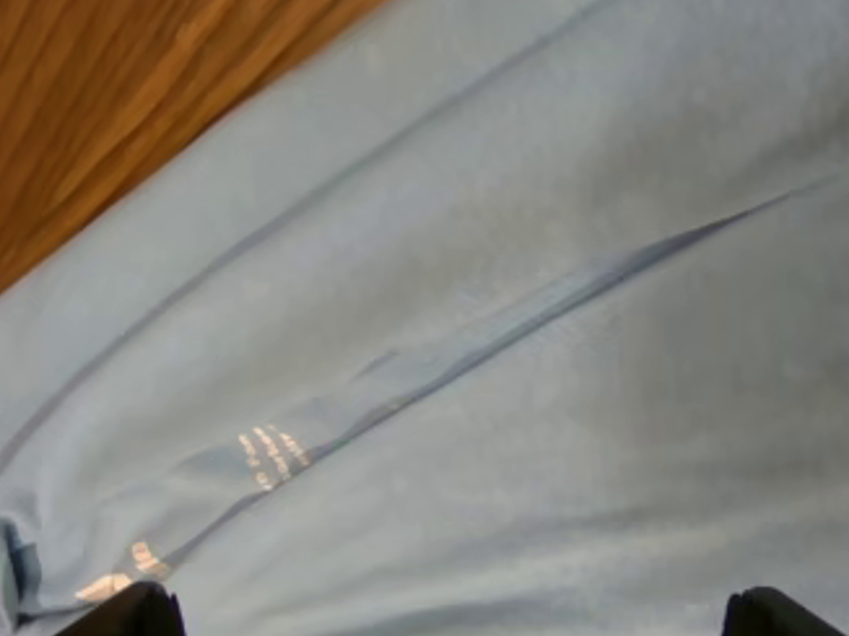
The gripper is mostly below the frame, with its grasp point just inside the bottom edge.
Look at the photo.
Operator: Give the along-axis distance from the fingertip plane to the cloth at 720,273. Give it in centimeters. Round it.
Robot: ~11 cm
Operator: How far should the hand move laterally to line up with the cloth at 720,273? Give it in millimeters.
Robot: right 63 mm
